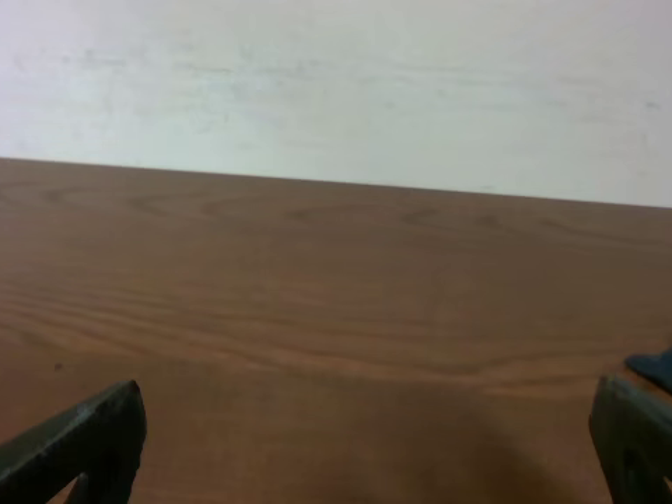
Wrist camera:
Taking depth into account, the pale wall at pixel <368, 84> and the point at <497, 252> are 251 millimeters apart.
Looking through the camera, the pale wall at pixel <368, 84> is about 540 millimeters away.
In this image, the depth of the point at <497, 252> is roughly 462 millimeters.
